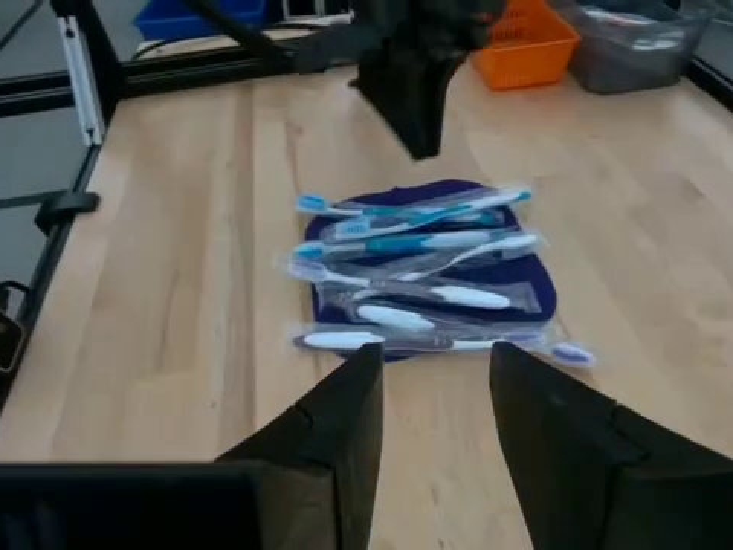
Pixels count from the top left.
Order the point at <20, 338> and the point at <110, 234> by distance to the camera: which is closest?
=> point at <20, 338>
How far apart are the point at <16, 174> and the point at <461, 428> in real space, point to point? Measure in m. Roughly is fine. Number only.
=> 2.45
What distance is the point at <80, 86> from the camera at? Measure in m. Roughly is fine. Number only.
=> 0.61
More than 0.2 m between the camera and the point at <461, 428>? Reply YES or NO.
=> YES
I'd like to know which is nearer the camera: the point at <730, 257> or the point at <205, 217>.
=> point at <730, 257>
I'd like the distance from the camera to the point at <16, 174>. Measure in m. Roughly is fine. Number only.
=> 2.14
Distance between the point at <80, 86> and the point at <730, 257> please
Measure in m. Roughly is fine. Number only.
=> 0.71
